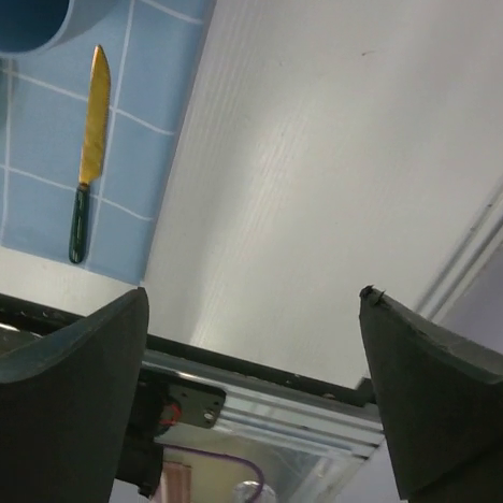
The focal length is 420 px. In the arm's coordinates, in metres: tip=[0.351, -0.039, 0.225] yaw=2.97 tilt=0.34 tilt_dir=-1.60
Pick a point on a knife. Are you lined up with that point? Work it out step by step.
Knife: pixel (99, 91)
Where the gripper would land: (267, 127)
Offset right in the picture ~ -0.130 m
Offset up in the picture ~ 0.026 m
Picture right, in the arm's axes = (cos(yaw), sin(yaw)) = (cos(2.97), sin(2.97)) = (-0.985, 0.171)
Picture up, in the arm's axes = (-sin(yaw), cos(yaw)) = (-0.171, -0.985)
Move = offset right * picture right + offset up * picture up = -0.130 * (-0.985, 0.171) + 0.026 * (-0.171, -0.985) = (0.124, -0.048) m
New position = tip + move = (0.351, -0.039) + (0.124, -0.048) = (0.475, -0.087) m
Length of the move = sqrt(0.124**2 + (-0.048)**2) = 0.133 m
Lined up (within 0.02 m)? 0.133 >= 0.02, so no
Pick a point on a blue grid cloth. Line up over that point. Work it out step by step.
Blue grid cloth: pixel (3, 193)
Where the gripper would land: (267, 127)
Offset right in the picture ~ -0.236 m
Offset up in the picture ~ -0.063 m
Picture right, in the arm's axes = (cos(yaw), sin(yaw)) = (cos(2.97), sin(2.97)) = (-0.985, 0.171)
Picture up, in the arm's axes = (-sin(yaw), cos(yaw)) = (-0.171, -0.985)
Move = offset right * picture right + offset up * picture up = -0.236 * (-0.985, 0.171) + (-0.063) * (-0.171, -0.985) = (0.243, 0.022) m
New position = tip + move = (0.351, -0.039) + (0.243, 0.022) = (0.594, -0.017) m
Length of the move = sqrt(0.243**2 + 0.022**2) = 0.244 m
Lined up to begin with (within 0.02 m)? 0.244 >= 0.02, so no
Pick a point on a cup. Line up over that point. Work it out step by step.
Cup: pixel (8, 22)
Where the gripper would land: (267, 127)
Offset right in the picture ~ -0.143 m
Offset up in the picture ~ 0.078 m
Picture right, in the arm's axes = (cos(yaw), sin(yaw)) = (cos(2.97), sin(2.97)) = (-0.985, 0.171)
Picture up, in the arm's axes = (-sin(yaw), cos(yaw)) = (-0.171, -0.985)
Move = offset right * picture right + offset up * picture up = -0.143 * (-0.985, 0.171) + 0.078 * (-0.171, -0.985) = (0.128, -0.101) m
New position = tip + move = (0.351, -0.039) + (0.128, -0.101) = (0.479, -0.140) m
Length of the move = sqrt(0.128**2 + (-0.101)**2) = 0.163 m
Lined up to begin with (within 0.02 m)? 0.163 >= 0.02, so no
